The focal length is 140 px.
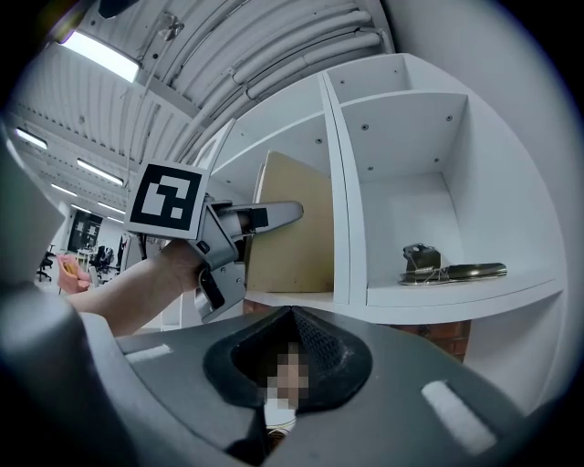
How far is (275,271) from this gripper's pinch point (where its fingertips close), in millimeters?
70

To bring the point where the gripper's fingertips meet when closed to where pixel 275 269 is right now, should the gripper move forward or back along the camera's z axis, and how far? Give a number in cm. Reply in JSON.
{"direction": "forward", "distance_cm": 6.8}

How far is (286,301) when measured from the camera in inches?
5.78

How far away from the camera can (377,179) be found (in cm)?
35.3

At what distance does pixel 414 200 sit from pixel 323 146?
0.914ft

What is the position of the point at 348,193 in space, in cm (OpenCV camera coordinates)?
(6.3, -4.6, 14.4)

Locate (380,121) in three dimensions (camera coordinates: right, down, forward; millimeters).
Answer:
(174, -221, 197)

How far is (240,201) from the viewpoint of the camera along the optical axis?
510 millimetres

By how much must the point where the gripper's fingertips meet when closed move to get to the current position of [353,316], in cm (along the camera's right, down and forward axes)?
(6.2, 2.0, 0.1)

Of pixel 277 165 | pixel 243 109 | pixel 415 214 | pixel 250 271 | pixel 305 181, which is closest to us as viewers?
pixel 250 271

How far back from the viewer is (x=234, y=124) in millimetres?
484

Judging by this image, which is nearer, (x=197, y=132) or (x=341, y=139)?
(x=341, y=139)

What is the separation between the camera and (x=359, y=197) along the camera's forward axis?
137 mm

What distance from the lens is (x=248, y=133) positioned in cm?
54.1

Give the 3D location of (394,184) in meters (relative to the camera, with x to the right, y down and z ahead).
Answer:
(0.294, -0.143, 0.329)

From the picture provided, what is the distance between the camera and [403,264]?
276mm

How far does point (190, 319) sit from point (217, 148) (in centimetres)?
57.6

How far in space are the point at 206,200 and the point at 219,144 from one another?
47.8 centimetres

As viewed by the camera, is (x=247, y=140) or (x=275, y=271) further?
(x=247, y=140)

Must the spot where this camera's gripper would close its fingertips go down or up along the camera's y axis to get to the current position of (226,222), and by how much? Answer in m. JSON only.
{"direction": "up", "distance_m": 0.066}

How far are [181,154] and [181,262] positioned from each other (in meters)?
2.23

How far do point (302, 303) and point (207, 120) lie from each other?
1.92m

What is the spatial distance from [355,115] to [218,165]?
0.44 metres

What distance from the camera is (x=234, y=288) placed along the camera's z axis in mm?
139

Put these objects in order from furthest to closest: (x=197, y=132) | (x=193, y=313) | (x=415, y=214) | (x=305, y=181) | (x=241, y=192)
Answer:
(x=197, y=132) > (x=241, y=192) > (x=193, y=313) > (x=415, y=214) > (x=305, y=181)

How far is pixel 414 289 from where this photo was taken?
0.09 m

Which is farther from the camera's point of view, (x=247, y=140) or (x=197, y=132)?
(x=197, y=132)
